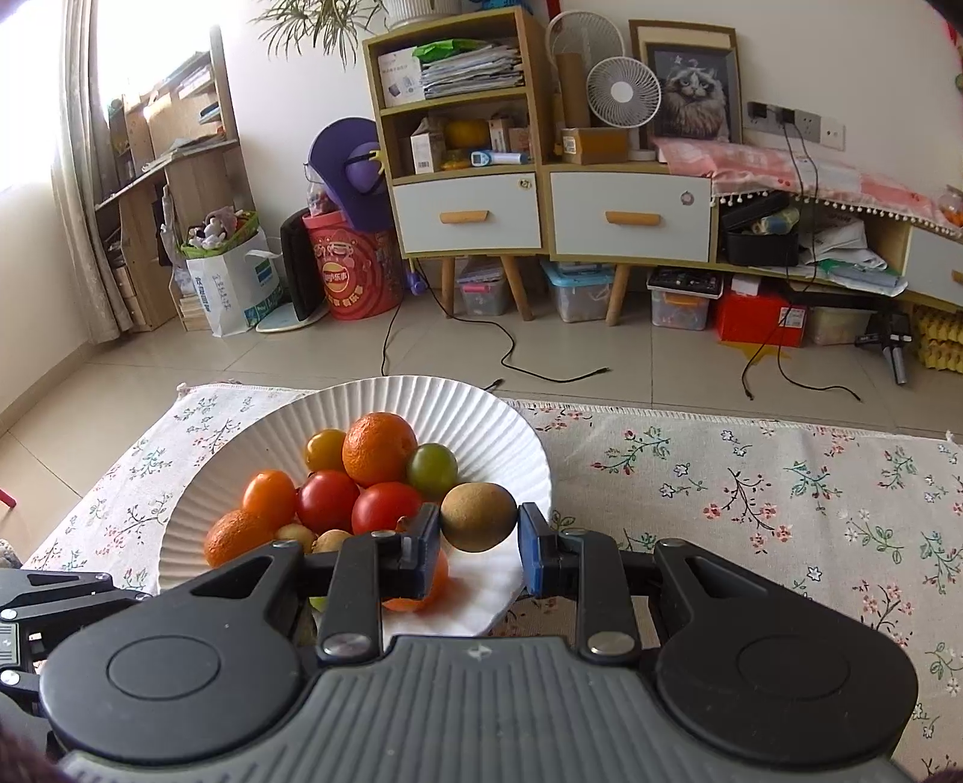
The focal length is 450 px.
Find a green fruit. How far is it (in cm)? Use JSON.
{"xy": [433, 466], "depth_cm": 21.5}
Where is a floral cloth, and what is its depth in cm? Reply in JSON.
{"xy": [850, 517], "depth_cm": 18.4}
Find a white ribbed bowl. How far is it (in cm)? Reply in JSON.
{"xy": [493, 444], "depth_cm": 23.0}
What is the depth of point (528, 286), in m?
1.125
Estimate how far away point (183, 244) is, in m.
1.217
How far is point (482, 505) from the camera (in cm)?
12.8
